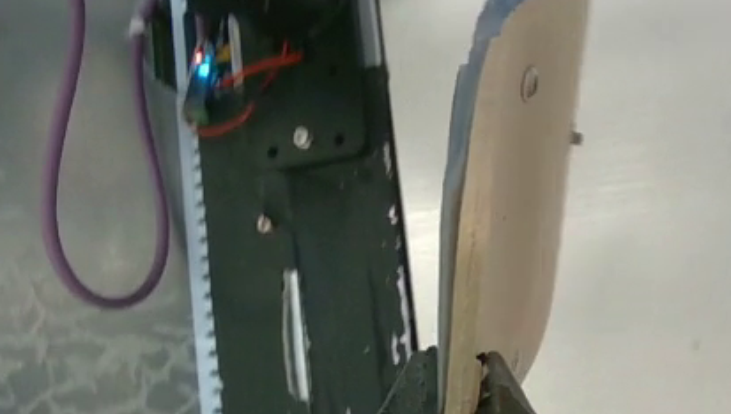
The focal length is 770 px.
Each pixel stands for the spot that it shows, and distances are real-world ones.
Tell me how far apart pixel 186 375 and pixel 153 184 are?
11.5 cm

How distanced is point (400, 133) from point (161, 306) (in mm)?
172

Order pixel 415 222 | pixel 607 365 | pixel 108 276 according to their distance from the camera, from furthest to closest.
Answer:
pixel 108 276, pixel 415 222, pixel 607 365

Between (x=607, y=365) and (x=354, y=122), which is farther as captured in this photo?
(x=354, y=122)

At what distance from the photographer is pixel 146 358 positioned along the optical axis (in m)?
0.458

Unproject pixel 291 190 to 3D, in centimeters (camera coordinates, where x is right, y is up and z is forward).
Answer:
(-4.0, 0.8, 44.4)

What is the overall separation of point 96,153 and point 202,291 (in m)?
0.114

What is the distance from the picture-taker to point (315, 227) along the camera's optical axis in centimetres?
43.6

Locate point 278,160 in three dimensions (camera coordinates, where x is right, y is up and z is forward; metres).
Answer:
(-0.047, 0.025, 0.445)

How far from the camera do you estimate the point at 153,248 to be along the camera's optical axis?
1.539 feet

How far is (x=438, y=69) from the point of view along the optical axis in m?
0.432

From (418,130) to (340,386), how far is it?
0.147 m

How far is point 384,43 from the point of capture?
0.446 metres

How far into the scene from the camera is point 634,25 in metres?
0.399

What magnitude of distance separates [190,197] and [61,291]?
10.1 cm

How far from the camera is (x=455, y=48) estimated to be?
431 millimetres

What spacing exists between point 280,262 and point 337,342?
0.184 ft

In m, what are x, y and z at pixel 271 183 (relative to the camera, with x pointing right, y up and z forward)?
(-0.051, 0.012, 0.449)

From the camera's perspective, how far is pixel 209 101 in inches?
18.38

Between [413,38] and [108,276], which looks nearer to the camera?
[413,38]

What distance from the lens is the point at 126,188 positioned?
0.483m

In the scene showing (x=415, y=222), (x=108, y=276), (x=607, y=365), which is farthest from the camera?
(x=108, y=276)

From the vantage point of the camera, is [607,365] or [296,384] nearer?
[607,365]
